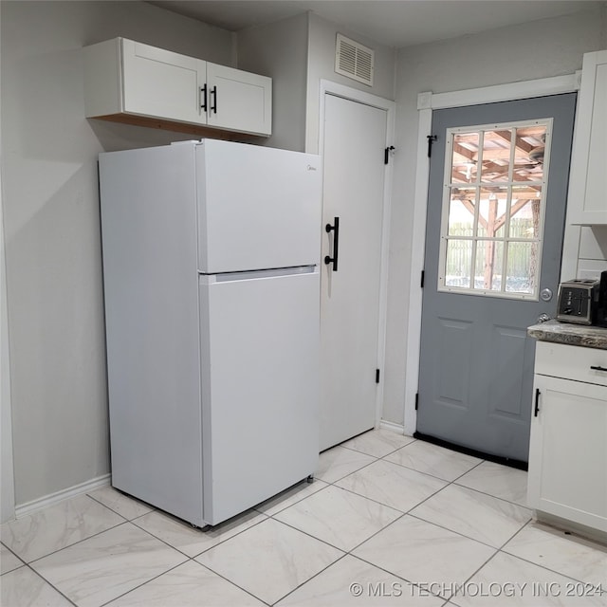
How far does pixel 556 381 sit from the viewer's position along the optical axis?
2469 mm

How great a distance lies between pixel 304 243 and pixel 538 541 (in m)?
1.68

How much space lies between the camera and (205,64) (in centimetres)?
272

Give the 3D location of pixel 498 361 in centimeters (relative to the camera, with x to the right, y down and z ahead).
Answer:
(111, 33, 326)

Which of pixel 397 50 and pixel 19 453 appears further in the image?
pixel 397 50

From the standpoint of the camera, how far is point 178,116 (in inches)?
104

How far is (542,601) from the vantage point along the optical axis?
208cm

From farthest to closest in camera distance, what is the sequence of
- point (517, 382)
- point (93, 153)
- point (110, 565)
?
point (517, 382)
point (93, 153)
point (110, 565)

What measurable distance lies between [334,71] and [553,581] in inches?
103

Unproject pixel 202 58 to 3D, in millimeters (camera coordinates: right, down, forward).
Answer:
(-551, -1336, 3117)

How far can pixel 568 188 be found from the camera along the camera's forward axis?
2.91 metres

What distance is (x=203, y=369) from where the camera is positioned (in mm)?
2385

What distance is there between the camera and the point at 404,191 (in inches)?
140

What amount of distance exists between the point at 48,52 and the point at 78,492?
6.67 ft

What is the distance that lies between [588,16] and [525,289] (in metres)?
1.38

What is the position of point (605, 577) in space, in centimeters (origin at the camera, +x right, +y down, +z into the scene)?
(117, 106, 222)

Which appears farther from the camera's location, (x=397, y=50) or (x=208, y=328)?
(x=397, y=50)

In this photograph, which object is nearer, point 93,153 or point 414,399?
point 93,153

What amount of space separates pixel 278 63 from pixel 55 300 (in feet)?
5.50

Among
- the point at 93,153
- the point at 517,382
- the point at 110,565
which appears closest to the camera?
the point at 110,565

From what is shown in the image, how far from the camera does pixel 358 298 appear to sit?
349 centimetres

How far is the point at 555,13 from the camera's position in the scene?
9.41 feet

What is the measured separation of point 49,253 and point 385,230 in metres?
1.98
